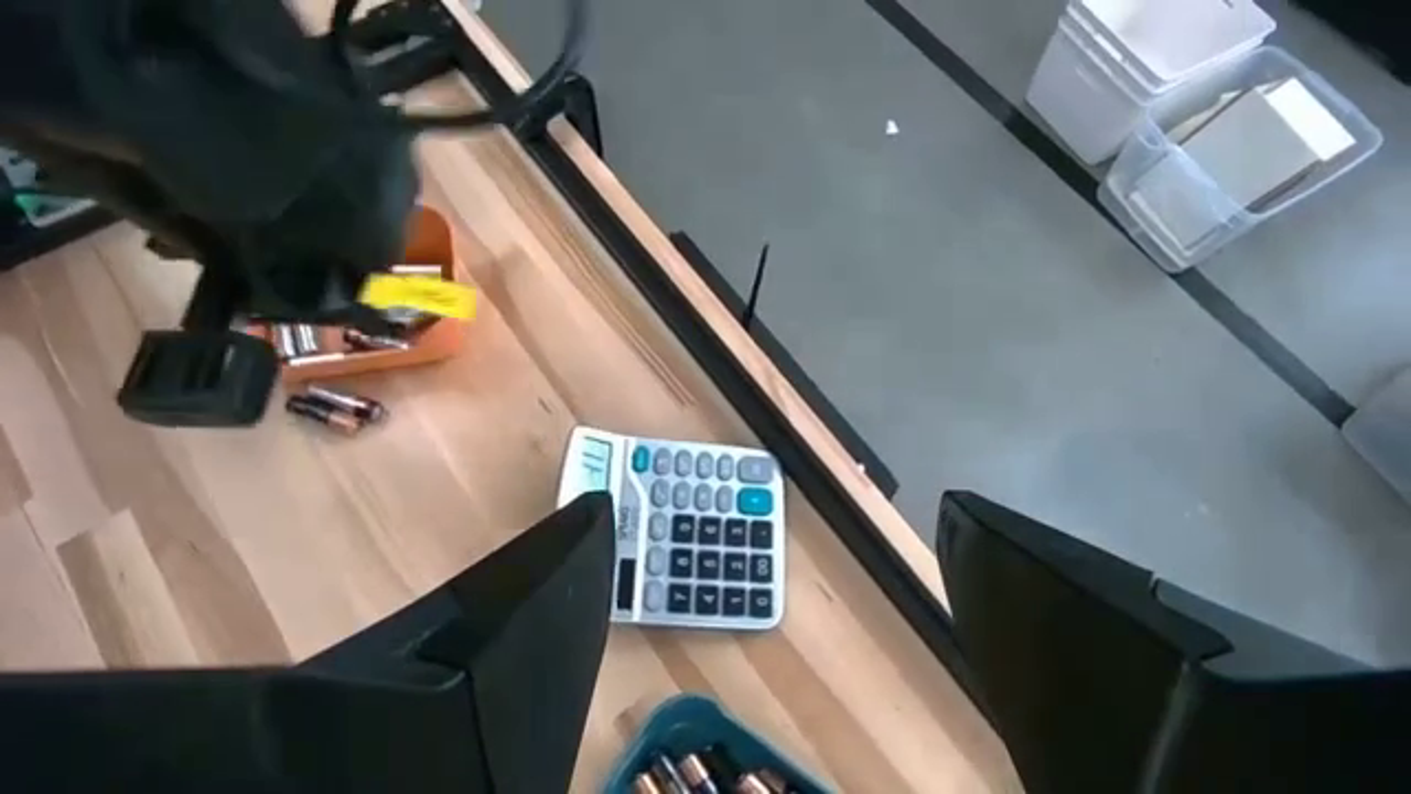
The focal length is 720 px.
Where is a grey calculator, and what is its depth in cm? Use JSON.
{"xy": [697, 492], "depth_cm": 46.8}
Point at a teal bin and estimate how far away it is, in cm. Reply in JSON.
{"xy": [688, 726], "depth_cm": 41.8}
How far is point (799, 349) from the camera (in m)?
1.550
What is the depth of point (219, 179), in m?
0.199
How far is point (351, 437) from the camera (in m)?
0.490
